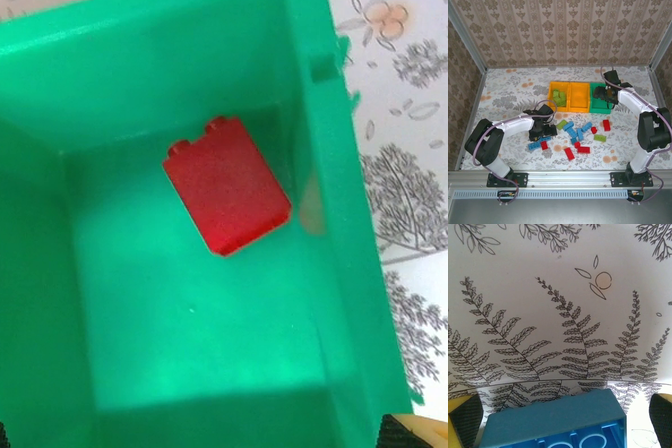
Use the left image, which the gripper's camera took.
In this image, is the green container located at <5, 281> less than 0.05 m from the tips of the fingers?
no
